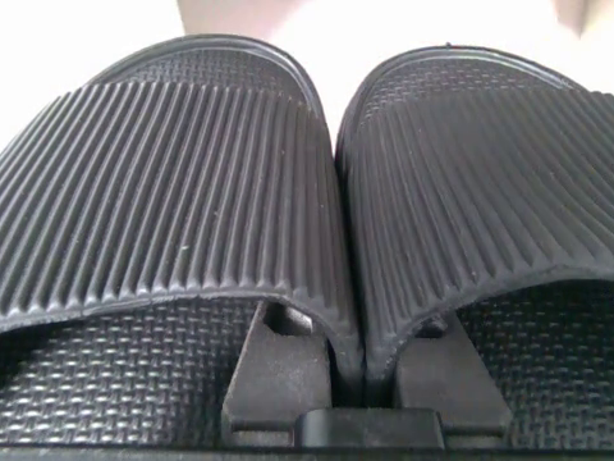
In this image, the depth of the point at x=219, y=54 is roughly 13.3 cm.
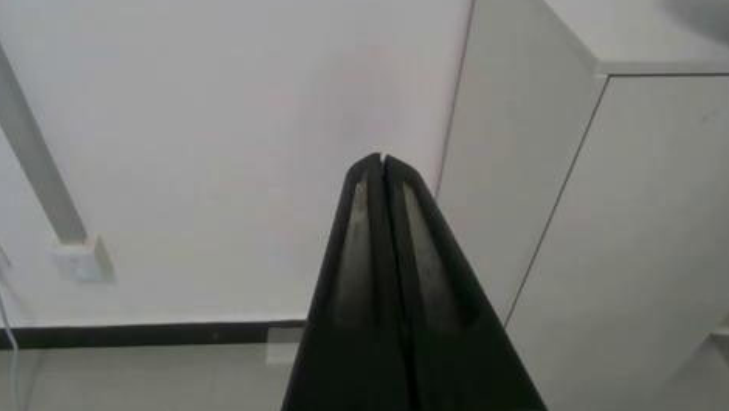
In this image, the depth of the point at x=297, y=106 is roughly 72.9 cm.
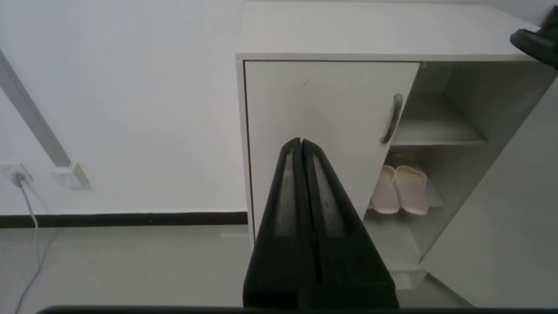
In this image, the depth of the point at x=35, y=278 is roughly 102.9 cm.
